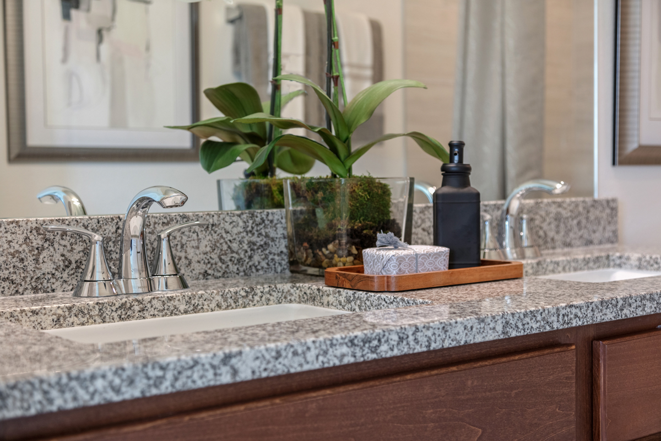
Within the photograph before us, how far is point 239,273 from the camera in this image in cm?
110

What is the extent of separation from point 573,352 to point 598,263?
710 millimetres

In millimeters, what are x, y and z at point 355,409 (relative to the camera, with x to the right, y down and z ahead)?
(23, 180, 619)

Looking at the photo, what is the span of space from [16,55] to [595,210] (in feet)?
4.39

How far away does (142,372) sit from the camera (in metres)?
0.50

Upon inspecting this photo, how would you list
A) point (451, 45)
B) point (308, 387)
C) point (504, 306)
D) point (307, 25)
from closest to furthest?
1. point (308, 387)
2. point (504, 306)
3. point (307, 25)
4. point (451, 45)

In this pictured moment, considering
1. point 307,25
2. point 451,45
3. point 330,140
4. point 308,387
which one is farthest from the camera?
point 451,45

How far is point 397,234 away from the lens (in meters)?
1.08

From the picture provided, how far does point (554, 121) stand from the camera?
167 cm

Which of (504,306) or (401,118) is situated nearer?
(504,306)

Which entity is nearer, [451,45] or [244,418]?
[244,418]

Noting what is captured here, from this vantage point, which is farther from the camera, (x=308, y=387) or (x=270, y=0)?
(x=270, y=0)

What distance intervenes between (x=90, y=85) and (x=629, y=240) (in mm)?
1419

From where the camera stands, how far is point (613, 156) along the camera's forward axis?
172 cm

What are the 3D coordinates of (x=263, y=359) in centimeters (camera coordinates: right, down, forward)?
(-6, 12, 56)

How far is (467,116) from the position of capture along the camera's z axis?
1.53 m

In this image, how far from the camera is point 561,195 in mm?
1713

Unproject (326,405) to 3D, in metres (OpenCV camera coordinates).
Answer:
(0.00, 0.17, 0.60)

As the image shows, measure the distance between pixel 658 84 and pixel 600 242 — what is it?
482mm

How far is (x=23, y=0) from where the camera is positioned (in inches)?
39.0

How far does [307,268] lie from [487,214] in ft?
1.72

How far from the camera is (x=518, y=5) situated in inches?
63.5

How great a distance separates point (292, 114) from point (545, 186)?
0.54m
